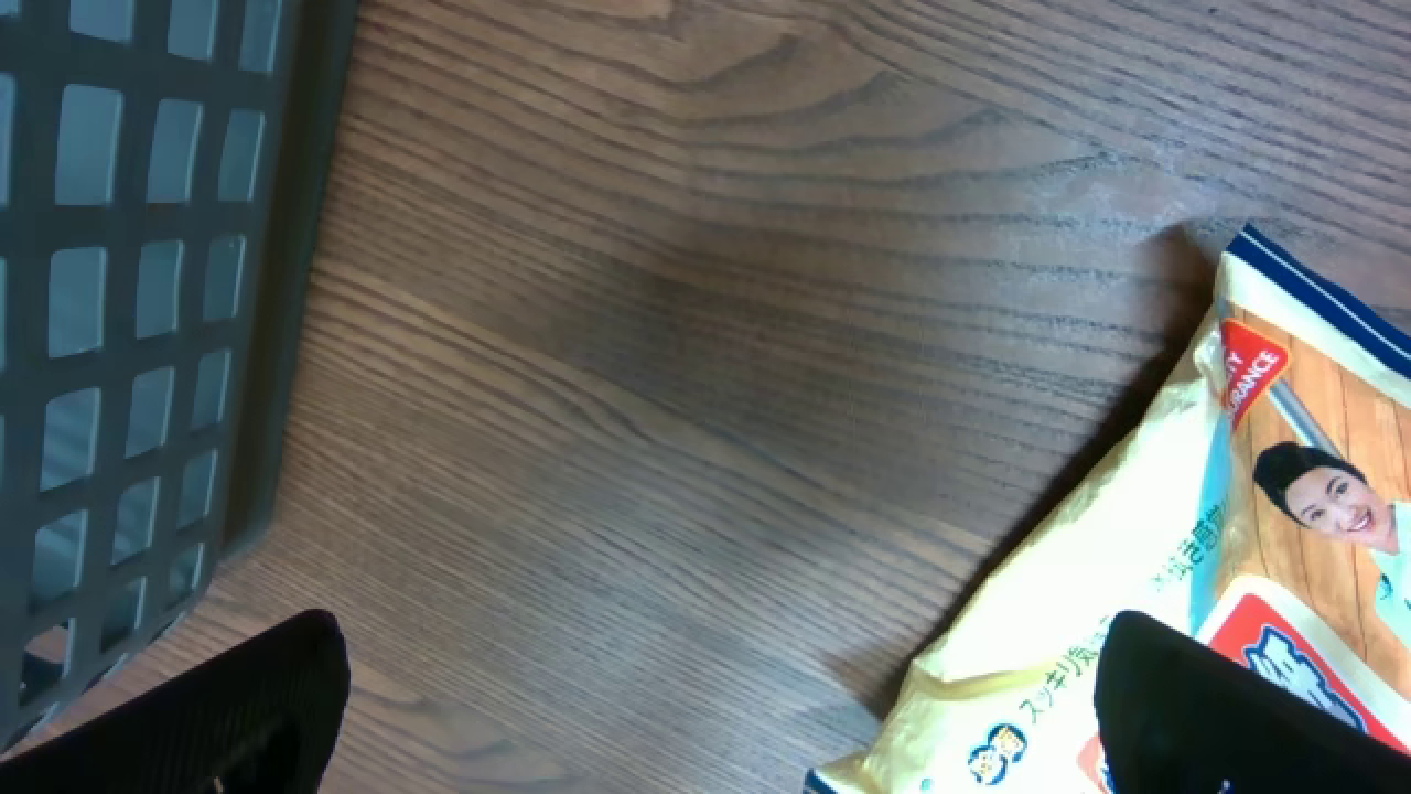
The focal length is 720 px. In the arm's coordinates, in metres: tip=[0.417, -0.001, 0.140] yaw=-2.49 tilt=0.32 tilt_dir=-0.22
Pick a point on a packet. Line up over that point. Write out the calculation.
Packet: pixel (1231, 528)
Spot straight below the gripper: (798, 410)
Error right in the image ≈ 0.121 m
Error up in the image ≈ -0.022 m
Image right, in the arm's axes = (cos(yaw), sin(yaw)) = (cos(-2.49), sin(-2.49)) = (-0.795, -0.606)
Image up, in the arm's axes = (-sin(yaw), cos(yaw)) = (0.606, -0.795)
Move = error right · image right + error up · image up = 0.121 · (-0.795, -0.606) + (-0.022) · (0.606, -0.795) = (-0.110, -0.056) m
Target = tip + move = (0.417, -0.001) + (-0.110, -0.056) = (0.307, -0.057) m
Distance to move = √((-0.110)² + (-0.056)²) = 0.123 m
Lined up before moving (within 0.02 m)? 0.123 ≥ 0.02, so no
